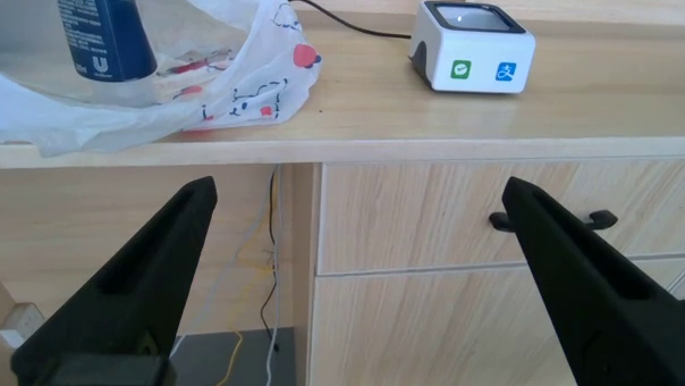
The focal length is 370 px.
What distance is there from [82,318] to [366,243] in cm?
30.2

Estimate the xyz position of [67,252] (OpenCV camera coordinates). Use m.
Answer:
(-0.652, 0.141, 0.848)

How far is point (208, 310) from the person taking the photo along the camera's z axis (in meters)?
1.03

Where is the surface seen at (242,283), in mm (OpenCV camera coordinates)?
(-269, 241, 969)

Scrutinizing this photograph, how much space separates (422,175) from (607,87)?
24.8 centimetres

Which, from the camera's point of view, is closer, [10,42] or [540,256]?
[540,256]

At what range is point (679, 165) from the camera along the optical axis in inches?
14.03

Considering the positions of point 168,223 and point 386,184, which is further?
point 386,184

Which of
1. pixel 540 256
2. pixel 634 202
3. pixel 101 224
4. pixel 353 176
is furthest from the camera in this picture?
pixel 101 224

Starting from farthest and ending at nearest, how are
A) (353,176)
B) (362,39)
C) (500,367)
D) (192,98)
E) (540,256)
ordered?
(500,367)
(362,39)
(353,176)
(192,98)
(540,256)

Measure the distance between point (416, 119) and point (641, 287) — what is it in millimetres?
250

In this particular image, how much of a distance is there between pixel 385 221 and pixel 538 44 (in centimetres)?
35.9

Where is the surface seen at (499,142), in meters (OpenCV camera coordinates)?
(0.127, -0.041, 0.306)

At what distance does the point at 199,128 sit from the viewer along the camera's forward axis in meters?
0.26

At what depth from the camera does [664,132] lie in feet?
1.10

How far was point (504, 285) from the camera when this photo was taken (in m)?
0.44

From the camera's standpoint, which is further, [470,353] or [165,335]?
[470,353]

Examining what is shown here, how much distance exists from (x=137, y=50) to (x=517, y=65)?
33.4 centimetres

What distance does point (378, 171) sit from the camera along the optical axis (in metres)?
0.31

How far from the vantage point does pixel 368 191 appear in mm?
320

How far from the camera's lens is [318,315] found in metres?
0.42

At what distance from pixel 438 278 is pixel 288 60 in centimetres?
27.5

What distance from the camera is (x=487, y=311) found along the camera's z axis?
1.532 feet
